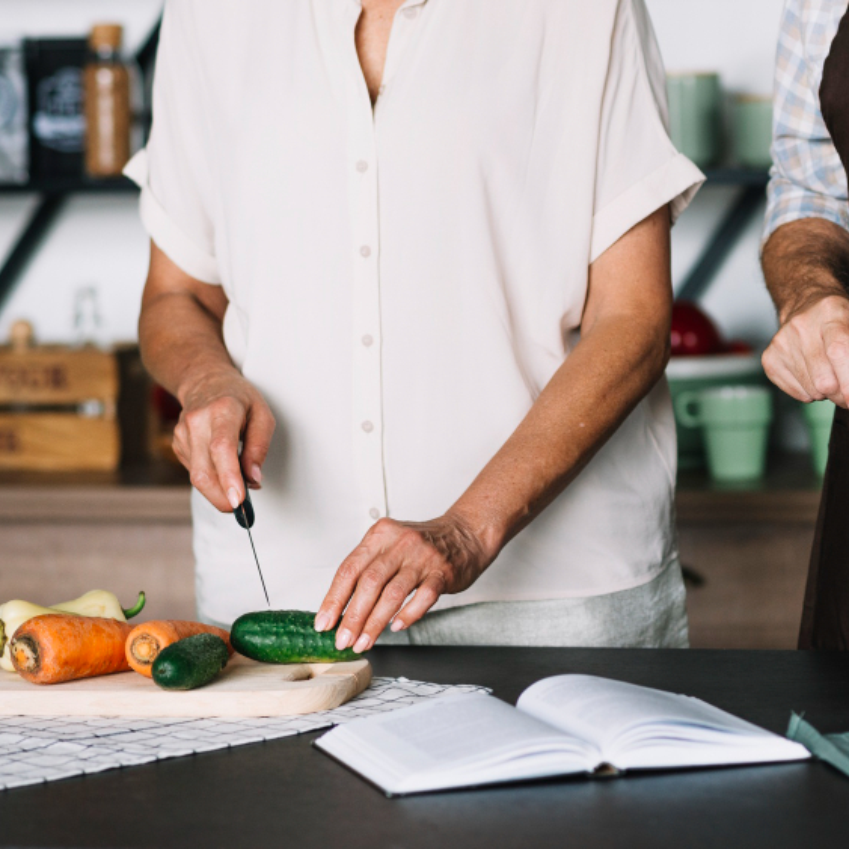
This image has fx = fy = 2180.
Straight-line distance, the open book at (548, 735) to the point at (581, 320): 0.63 m.
Looking at the point at (297, 187) and the open book at (548, 735), the camera sits closer to the open book at (548, 735).
The estimated depth of the point at (58, 674) from the camera is 1.50 m.
